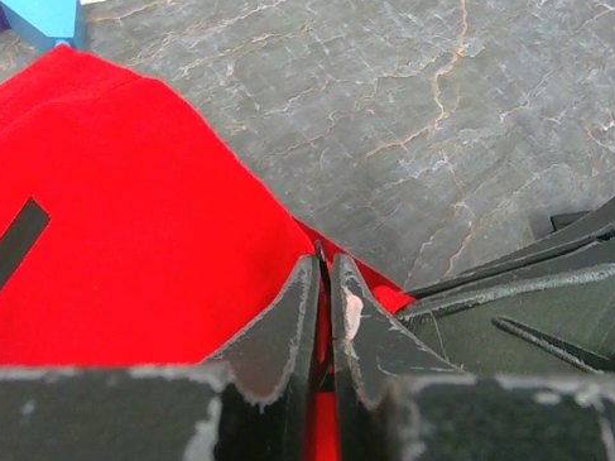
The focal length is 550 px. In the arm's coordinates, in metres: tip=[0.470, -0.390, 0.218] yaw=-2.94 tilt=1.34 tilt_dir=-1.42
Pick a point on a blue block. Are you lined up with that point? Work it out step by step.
Blue block: pixel (43, 10)
Going straight down, the gripper lands at: (258, 376)
Gap right in the picture ≈ -0.155 m
Gap up in the picture ≈ 0.216 m
Picture right, in the arm's axes = (cos(yaw), sin(yaw)) = (cos(-2.94), sin(-2.94)) = (-0.980, -0.200)
Picture up, in the arm's axes = (-sin(yaw), cos(yaw)) = (0.200, -0.980)
Move = gap right · picture right + gap up · picture up = -0.155 · (-0.980, -0.200) + 0.216 · (0.200, -0.980) = (0.195, -0.181) m
Goal = tip + move = (0.470, -0.390) + (0.195, -0.181) = (0.665, -0.571) m
Distance to move = √(0.195² + (-0.181)²) = 0.266 m
Lined up (within 0.02 m)? 0.266 ≥ 0.02, so no
